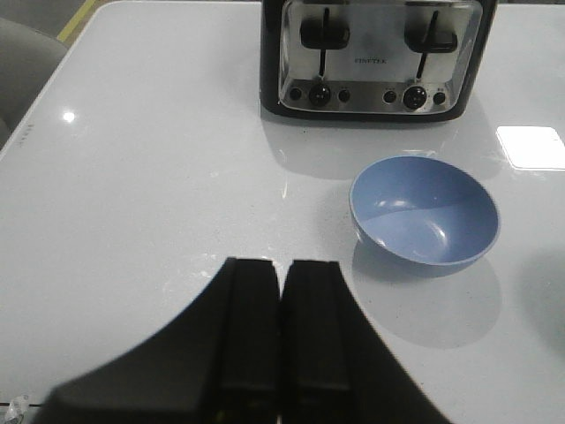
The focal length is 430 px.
farther of the point at (212, 367) and the point at (428, 76):
The point at (428, 76).
measured depth of the point at (296, 215):
46.3 cm.
proximity winner the point at (472, 242) vs the point at (188, 314):
The point at (188, 314).
